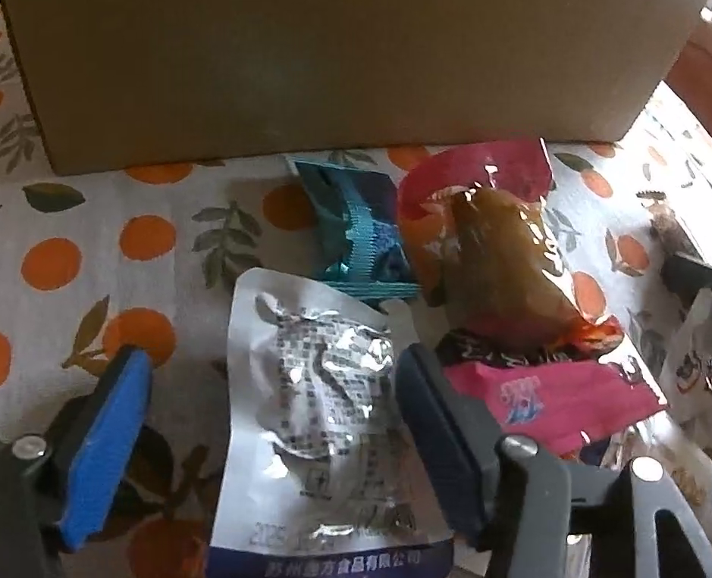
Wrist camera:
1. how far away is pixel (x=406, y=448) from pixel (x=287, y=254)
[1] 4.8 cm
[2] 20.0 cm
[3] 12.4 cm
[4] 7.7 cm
[4] 7.7 cm
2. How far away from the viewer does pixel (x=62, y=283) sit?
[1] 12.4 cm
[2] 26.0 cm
[1] 12.4 cm
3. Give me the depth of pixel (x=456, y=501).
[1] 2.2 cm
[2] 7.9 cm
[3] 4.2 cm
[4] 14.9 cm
[2] 7.9 cm
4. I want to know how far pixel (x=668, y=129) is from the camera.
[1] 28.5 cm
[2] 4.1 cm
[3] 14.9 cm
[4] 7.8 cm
[1] 28.5 cm
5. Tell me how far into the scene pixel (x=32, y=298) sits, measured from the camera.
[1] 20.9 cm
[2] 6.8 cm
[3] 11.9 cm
[3] 11.9 cm
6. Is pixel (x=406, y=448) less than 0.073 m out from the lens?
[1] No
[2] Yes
[1] No
